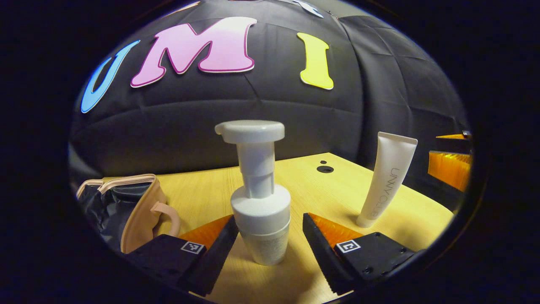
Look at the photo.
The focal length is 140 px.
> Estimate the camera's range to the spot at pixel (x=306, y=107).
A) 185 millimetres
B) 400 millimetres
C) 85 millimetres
B
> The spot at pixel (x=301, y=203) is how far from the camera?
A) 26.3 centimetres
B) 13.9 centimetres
A
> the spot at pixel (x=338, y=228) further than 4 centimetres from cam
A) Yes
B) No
A
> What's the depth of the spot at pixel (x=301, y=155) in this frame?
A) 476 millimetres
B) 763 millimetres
A
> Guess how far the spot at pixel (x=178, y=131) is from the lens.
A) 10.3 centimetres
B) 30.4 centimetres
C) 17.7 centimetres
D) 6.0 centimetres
B
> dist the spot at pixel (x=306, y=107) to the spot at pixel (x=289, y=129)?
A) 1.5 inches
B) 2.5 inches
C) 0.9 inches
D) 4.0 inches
D
